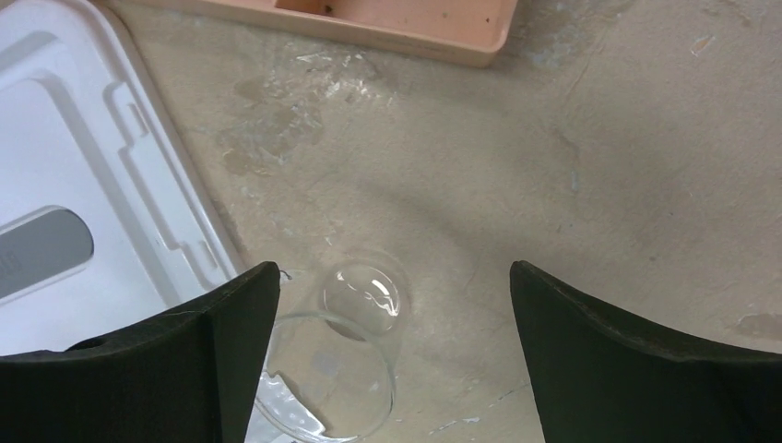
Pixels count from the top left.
Prompt: With pixel columns counted from the left edge, is the centre column minus the white lid at (x=93, y=157)'s column positive or negative?
Response: positive

Prompt: If the camera pans right, does the white lid at (x=93, y=157) leave the frame earlier or later than whatever is at the centre right now?
Response: earlier

